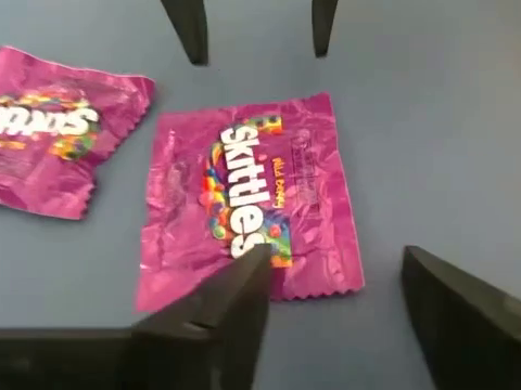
Tell me how to nudge the arm so it's aiming right at the magenta packet seen at <48, 114>. Give it in cm.

Left: 11.5 cm; up: 3.7 cm

How much more forward travel do the fingers need to be level with the magenta packet seen at <48, 114>? Give it in cm.

Around 4.7 cm

